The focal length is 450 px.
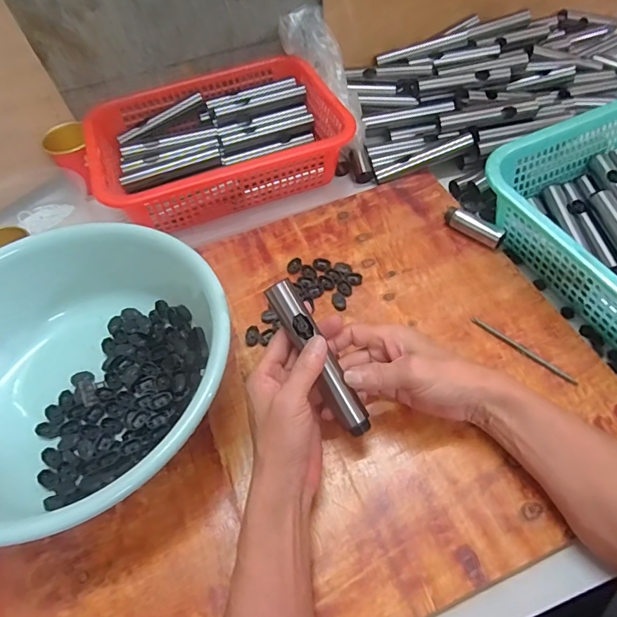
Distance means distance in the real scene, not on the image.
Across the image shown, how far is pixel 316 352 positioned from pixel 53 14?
55.2cm

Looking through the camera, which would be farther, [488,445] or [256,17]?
[256,17]

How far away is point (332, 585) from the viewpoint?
1.186 feet

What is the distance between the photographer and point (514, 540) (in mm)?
371

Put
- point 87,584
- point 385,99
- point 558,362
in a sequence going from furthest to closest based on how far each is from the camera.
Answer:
point 385,99 > point 558,362 > point 87,584

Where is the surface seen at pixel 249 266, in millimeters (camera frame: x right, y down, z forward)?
(-73, -51, 562)

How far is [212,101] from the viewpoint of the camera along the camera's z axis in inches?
26.16

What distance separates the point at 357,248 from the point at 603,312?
0.893ft

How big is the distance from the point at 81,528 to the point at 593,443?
43.3 cm

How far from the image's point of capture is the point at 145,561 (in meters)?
0.380

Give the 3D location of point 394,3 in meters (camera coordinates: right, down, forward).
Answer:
(0.132, -0.468, 0.701)

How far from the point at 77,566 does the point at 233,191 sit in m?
0.434

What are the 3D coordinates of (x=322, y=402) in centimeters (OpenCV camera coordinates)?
(1.3, 8.5, 41.0)

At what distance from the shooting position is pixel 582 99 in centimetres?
70.7

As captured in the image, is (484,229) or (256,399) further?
(484,229)

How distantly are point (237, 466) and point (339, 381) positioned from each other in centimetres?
12.8

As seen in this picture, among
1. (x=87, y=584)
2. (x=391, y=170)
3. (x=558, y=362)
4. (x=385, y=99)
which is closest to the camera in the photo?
(x=87, y=584)

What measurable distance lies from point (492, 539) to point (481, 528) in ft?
0.037

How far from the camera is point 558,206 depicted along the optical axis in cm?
56.2

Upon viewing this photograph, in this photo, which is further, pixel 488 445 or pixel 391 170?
pixel 391 170

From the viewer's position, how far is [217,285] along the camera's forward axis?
0.423 m

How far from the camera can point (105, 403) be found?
1.494 ft

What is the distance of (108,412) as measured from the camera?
1.476ft
